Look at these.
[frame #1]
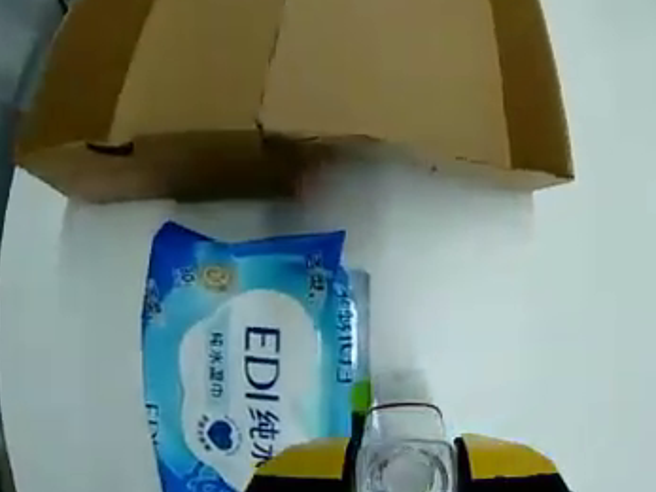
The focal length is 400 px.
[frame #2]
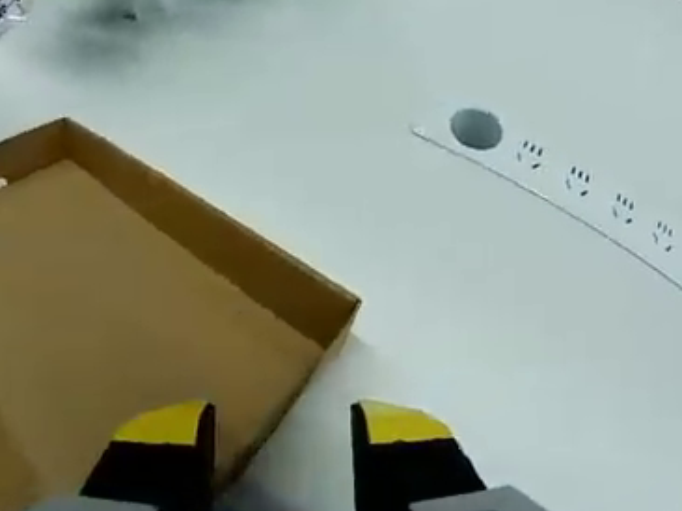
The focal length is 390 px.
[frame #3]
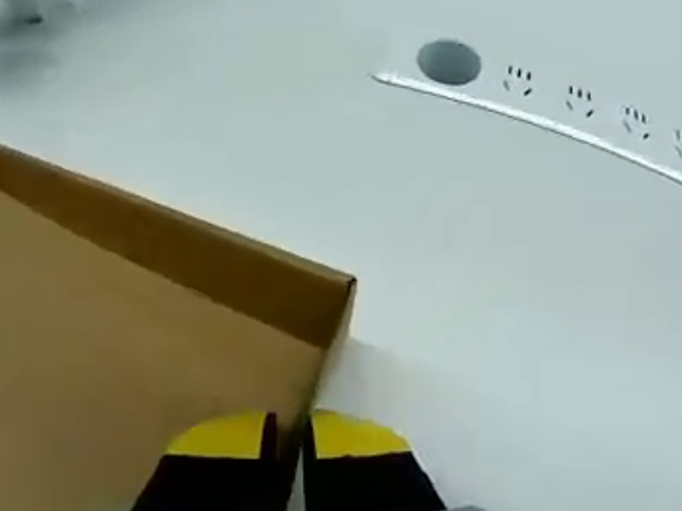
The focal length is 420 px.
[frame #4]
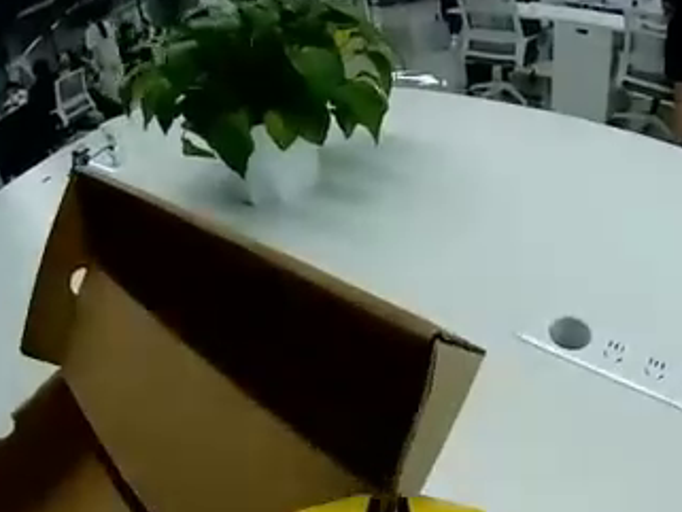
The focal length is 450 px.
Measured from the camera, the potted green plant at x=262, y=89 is 51.7 cm away.
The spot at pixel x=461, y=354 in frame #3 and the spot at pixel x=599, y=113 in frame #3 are 17.2 cm apart.
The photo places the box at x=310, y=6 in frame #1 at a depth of 17.2 cm.
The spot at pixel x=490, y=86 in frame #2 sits 29.1 cm from the camera.
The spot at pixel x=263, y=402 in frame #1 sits 18.4 cm from the camera.
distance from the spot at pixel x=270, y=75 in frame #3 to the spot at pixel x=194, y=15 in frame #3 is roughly 11.8 cm
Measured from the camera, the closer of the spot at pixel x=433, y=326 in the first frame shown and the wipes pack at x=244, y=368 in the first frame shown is the wipes pack at x=244, y=368 in the first frame shown.
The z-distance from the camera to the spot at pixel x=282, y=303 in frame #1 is 19.1 cm.
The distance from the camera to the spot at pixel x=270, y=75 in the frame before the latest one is 25.4 cm.
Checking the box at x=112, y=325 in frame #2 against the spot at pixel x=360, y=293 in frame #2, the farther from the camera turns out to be the spot at pixel x=360, y=293 in frame #2.
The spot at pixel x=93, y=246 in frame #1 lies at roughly 25.1 cm from the camera.
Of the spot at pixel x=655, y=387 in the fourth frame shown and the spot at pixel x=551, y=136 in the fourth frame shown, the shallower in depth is the spot at pixel x=655, y=387 in the fourth frame shown.
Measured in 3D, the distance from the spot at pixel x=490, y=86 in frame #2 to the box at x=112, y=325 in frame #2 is 32.5 cm.
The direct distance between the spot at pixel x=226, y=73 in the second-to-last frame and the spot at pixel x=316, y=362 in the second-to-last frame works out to 20.5 cm.
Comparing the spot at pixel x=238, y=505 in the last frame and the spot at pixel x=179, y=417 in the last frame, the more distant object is the spot at pixel x=179, y=417 in the last frame.
